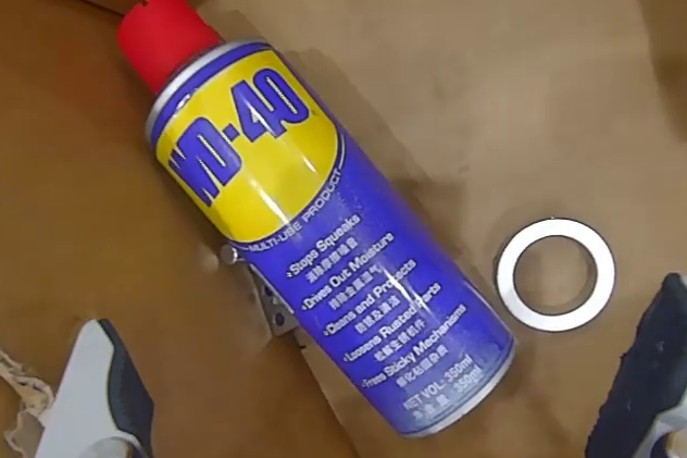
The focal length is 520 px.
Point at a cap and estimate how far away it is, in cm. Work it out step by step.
Location: (162, 33)
Edges: (130, 61), (194, 11)
Span in the image = sqrt((194 - 130)^2 + (61 - 11)^2) = 81 px
Physical span ≈ 2.9 cm
Depth = focal length * physical span / span in the image = 520 * 2.9 / 81 = 18.6 cm
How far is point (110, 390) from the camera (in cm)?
9.5
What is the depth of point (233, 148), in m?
0.173
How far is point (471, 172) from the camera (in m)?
0.231
